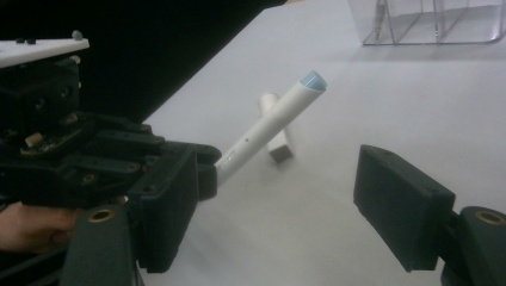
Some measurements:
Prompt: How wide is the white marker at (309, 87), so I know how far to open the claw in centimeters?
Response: 1.2 cm

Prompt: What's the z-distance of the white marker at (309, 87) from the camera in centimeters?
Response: 13.1 cm

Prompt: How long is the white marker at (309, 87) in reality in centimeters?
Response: 8.0 cm

